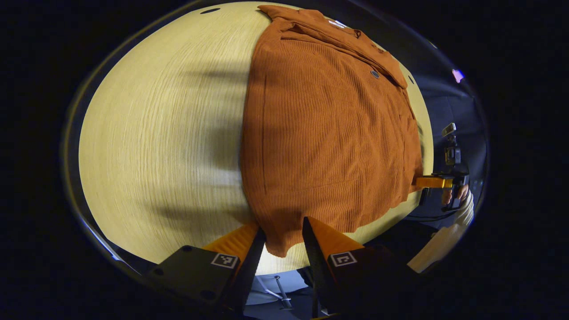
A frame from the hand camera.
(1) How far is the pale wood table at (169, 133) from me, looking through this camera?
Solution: 9.4 centimetres
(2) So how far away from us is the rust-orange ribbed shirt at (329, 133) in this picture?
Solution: 13.6 centimetres
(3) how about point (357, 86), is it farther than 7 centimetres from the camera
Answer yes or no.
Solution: Yes
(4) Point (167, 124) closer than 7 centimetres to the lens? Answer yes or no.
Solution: No
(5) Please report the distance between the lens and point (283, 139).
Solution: 12.0 centimetres
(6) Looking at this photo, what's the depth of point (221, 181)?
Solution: 11.5 centimetres
